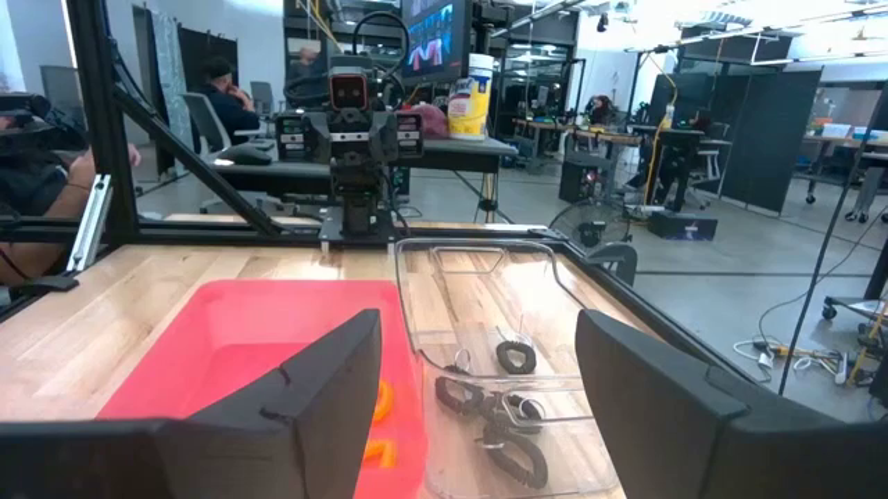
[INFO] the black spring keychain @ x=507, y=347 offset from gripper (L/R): 6.2 cm to the right.
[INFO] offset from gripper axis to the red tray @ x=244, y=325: 20.4 cm to the left, then 16.8 cm down.
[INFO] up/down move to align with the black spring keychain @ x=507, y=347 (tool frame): 21.0 cm down.
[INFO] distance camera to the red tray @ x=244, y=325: 44.3 cm.
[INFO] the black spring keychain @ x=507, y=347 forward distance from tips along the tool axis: 32.1 cm.
